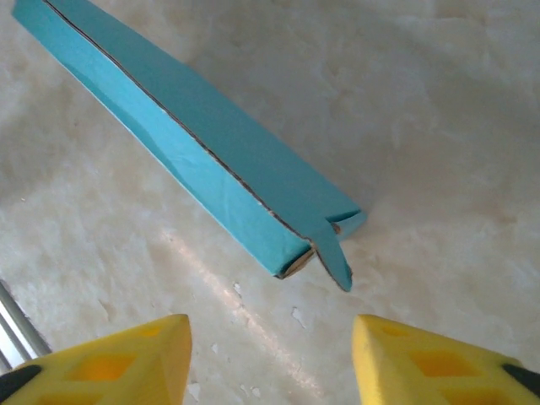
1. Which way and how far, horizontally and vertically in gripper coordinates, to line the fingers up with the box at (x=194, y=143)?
Left by 29 mm, up by 39 mm
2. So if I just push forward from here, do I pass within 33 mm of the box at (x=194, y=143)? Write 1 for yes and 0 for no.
0
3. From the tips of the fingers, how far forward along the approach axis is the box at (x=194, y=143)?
Around 55 mm
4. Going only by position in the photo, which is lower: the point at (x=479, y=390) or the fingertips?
The point at (x=479, y=390)
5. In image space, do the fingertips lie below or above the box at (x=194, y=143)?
Below
